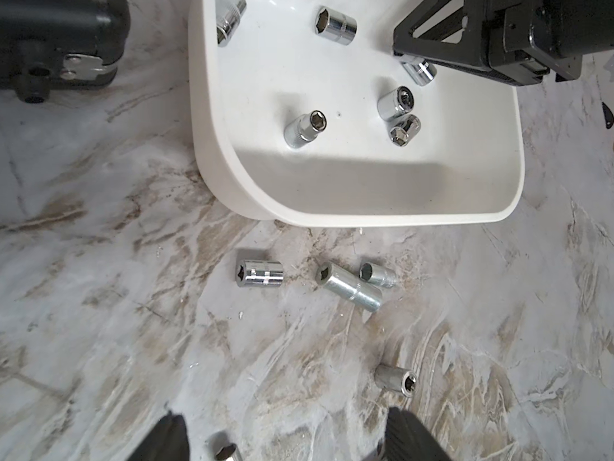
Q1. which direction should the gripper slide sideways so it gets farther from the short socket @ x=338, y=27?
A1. left

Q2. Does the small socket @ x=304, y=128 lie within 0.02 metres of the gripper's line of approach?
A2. no

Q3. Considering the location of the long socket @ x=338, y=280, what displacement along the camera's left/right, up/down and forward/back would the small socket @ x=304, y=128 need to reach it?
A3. right by 0.022 metres, down by 0.090 metres and forward by 0.013 metres

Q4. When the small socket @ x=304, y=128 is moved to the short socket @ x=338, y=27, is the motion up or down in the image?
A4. up

